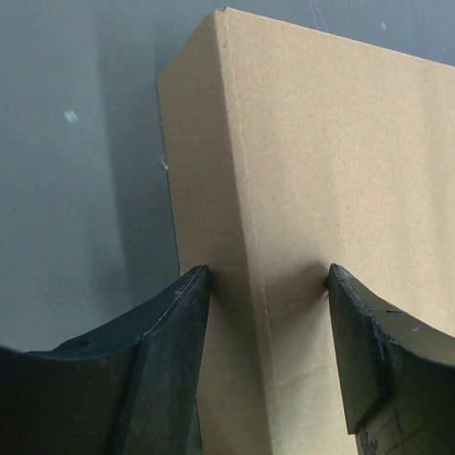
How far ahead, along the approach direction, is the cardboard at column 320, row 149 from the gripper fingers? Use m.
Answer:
0.041
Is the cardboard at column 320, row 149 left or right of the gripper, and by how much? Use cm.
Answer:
2.1 right
